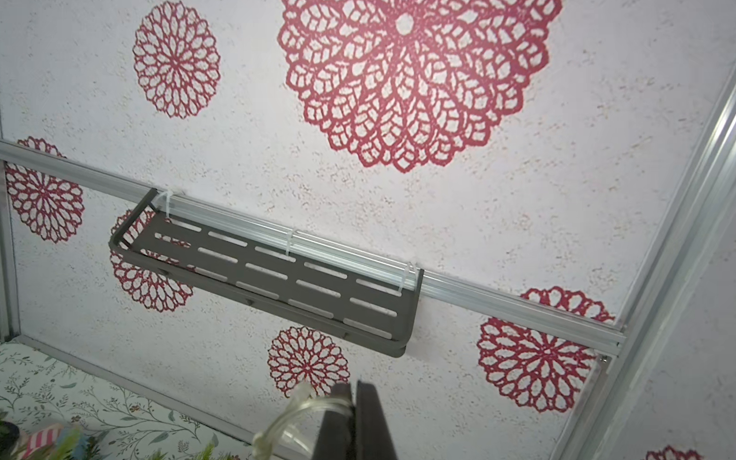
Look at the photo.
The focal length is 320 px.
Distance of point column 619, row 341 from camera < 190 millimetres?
No
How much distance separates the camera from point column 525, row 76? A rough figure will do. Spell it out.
Four hundred thirty millimetres
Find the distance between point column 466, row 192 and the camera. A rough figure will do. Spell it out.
Four hundred eighty-two millimetres
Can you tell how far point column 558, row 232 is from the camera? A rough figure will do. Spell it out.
Four hundred seventy-two millimetres
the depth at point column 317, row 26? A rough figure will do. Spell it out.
Four hundred fifty-nine millimetres
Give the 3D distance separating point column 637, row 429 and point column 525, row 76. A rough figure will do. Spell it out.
Four hundred sixty-five millimetres
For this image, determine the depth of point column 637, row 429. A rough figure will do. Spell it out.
Four hundred forty-three millimetres
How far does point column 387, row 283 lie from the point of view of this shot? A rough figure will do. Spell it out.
Five hundred six millimetres
